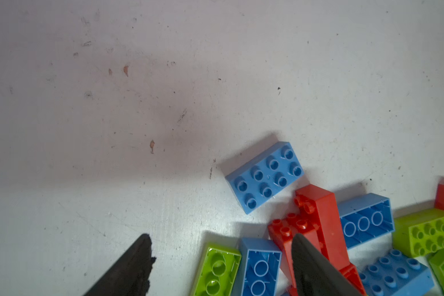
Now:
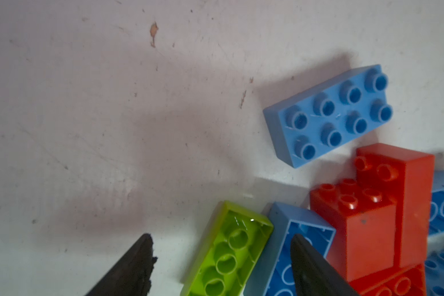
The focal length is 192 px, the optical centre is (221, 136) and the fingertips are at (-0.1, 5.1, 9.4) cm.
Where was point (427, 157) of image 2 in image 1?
[329, 194]
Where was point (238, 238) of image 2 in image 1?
[220, 267]
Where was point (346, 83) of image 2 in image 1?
[269, 157]
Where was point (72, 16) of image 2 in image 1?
[105, 147]
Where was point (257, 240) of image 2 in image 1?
[233, 267]
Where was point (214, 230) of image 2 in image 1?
[202, 264]
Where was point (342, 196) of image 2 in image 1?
[282, 228]
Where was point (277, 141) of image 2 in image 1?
[236, 197]
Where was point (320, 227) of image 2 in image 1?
[270, 252]
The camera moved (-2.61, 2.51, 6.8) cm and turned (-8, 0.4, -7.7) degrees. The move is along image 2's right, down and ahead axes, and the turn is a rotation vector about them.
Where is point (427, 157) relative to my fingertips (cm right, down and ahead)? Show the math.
Match in image 1: (329, 194)
Lens distortion: small
Without the rotation = (329, 194) rotated by (8, -0.4, 7.7) degrees = (317, 179)
Shift in x = 317 − 427 = -110 px
Pixels from centre = 317 − 221 = 96 px
Depth = (focal length × move right − pixels from centre × move ahead) / shift = (192 × (-2.61) − 96 × 6.8) / (-110) = (-501.12 − 652.8) / (-110) = -1153.92 / (-110) = 10.5 cm
Right of the camera = (x − centre x) × depth / focal length = (427 − 221) × 10.5 / 192 = 11.3 cm
Down from the camera = (y − centre y) × depth / focal length = (157 − 136) × 10.5 / 192 = 1.1 cm
From the fingertips = (right, down, depth) − fingertips = (11.3, 1.1, 10.5) − (-0.1, 5.1, 9.4) = (11.4, -4.0, 1.1) cm
Between the fingers? no
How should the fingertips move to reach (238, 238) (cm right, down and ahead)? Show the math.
Match in image 1: (220, 267)
Lens distortion: small
Without the rotation = (220, 267) rotated by (8, -0.4, 7.7) degrees = (204, 230)
Shift in x = 204 − 238 = -34 px
Pixels from centre = 204 − 221 = -17 px
Depth = (focal length × move right − pixels from centre × move ahead) / shift = (192 × (-2.61) − (-17) × 6.8) / (-34) = (-501.12 − (-115.6)) / (-34) = -385.52 / (-34) = 11.3 cm
Right of the camera ≈ 1.0 cm
Down from the camera ≈ 5.6 cm
From the fingertips = (right, down, depth) − fingertips = (1.0, 5.6, 11.3) − (-0.1, 5.1, 9.4) = (1.1, 0.5, 1.9) cm
Between the fingers? maybe
